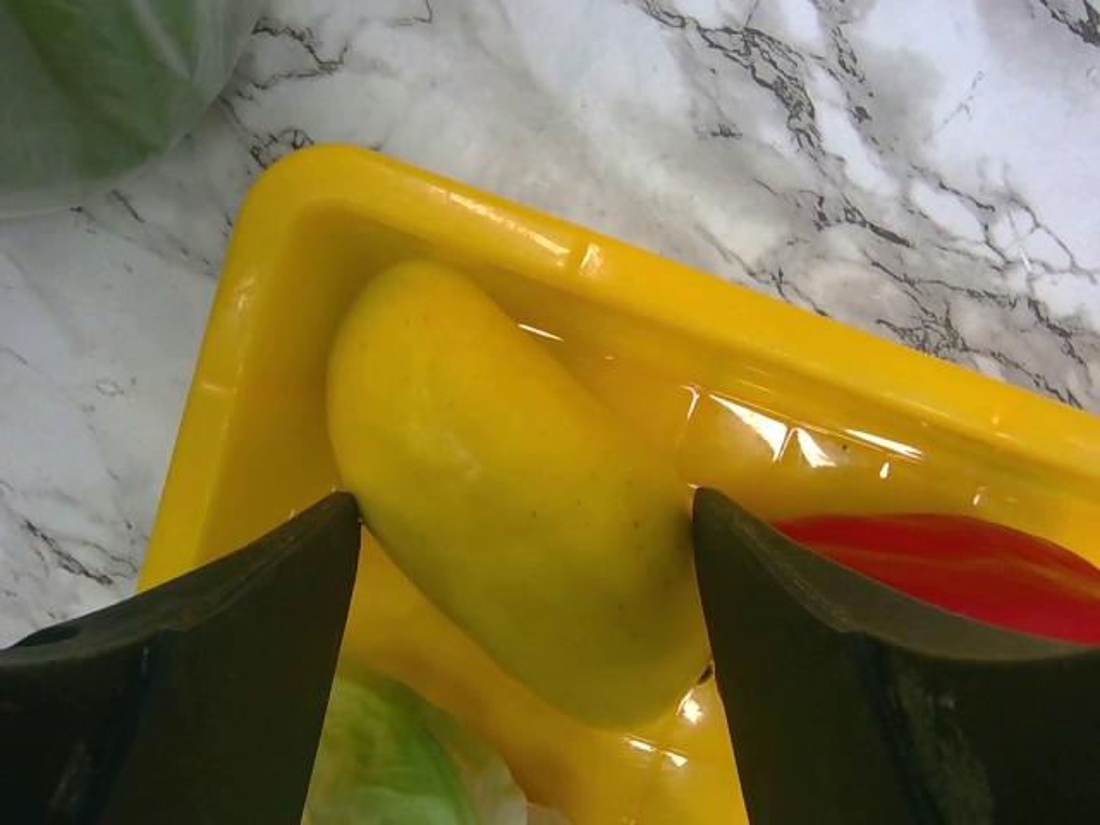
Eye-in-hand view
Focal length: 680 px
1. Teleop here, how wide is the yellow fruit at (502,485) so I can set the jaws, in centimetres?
Around 5.5 centimetres across.
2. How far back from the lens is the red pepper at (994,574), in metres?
Looks like 0.137 metres.
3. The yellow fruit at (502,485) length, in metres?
My estimate is 0.106 metres.
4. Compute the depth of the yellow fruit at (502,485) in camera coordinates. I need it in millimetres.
Roughly 128 millimetres.
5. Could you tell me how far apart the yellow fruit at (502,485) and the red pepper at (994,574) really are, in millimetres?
They're about 103 millimetres apart.
